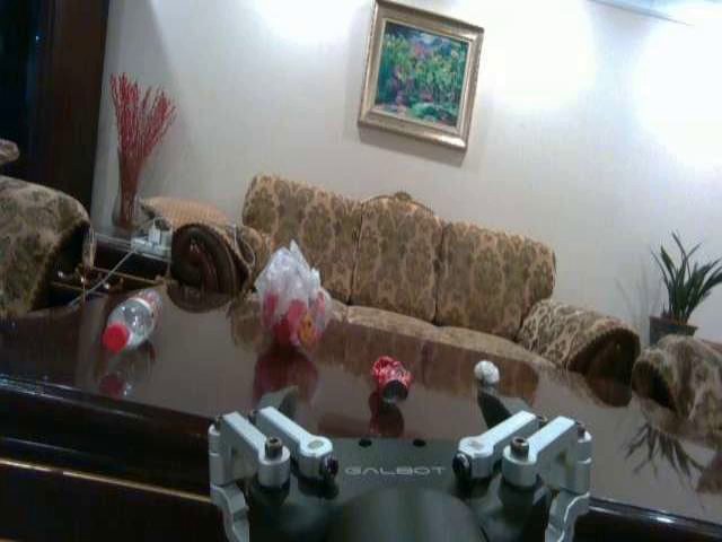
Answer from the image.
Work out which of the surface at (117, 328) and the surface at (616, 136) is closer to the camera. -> the surface at (117, 328)
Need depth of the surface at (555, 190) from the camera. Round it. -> 2.6 m
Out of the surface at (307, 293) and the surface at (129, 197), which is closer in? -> the surface at (307, 293)
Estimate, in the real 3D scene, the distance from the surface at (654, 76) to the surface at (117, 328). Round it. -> 3.3 m
